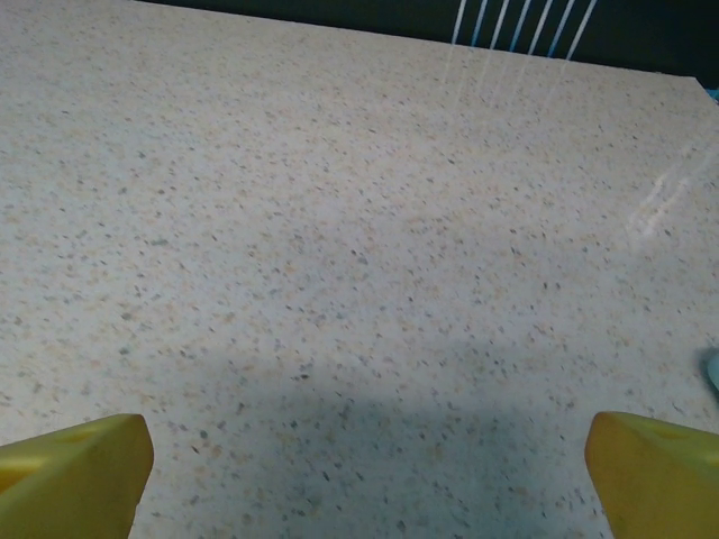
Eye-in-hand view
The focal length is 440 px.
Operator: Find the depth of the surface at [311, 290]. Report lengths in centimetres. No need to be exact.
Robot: The camera is 21cm from the surface at [311, 290].
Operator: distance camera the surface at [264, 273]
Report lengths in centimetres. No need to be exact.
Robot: About 21cm from the camera.
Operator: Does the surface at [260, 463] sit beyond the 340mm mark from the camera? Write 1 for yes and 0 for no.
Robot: 0
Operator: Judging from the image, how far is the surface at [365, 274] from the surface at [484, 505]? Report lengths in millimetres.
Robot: Estimated: 112mm.
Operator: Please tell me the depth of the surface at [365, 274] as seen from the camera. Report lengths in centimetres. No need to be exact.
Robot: 22cm from the camera.
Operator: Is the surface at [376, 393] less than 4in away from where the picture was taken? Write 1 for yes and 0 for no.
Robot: 0
